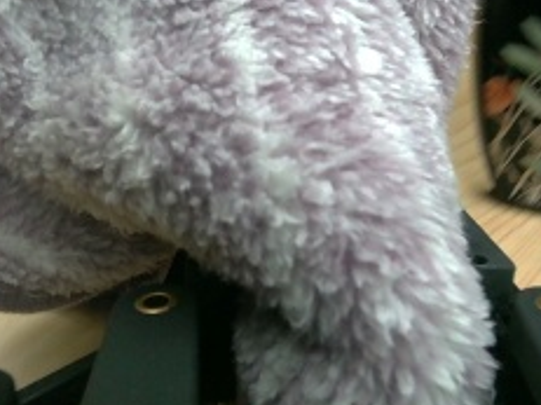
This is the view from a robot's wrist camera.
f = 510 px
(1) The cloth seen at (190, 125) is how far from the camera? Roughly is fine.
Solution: Approximately 0.06 m.
